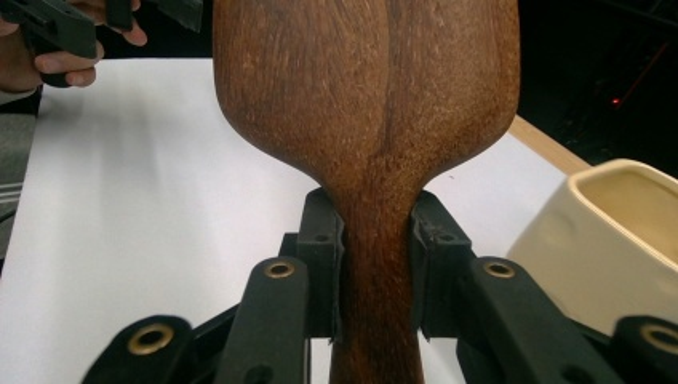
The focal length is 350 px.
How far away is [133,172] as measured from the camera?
288 mm

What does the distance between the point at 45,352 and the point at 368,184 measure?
210 mm

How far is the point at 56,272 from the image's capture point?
21.2 cm

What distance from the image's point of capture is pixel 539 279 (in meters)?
0.19

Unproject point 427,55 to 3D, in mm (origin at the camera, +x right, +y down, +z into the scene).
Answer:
(18, -27, 70)

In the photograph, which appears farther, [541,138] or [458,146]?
[541,138]

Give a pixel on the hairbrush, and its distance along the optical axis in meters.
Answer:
(376, 120), 0.070 meters

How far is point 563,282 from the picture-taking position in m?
0.18

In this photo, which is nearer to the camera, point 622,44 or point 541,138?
point 541,138

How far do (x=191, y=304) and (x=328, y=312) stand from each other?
0.567 ft

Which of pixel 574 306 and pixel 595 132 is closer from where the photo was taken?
pixel 574 306

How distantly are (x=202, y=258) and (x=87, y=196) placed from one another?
0.356 ft

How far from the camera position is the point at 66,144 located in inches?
11.75

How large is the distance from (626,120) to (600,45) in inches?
22.57

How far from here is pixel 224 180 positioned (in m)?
0.30

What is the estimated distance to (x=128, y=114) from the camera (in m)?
0.34

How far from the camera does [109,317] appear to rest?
19.7 cm

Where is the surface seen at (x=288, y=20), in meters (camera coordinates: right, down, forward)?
(-0.010, -0.036, 0.072)
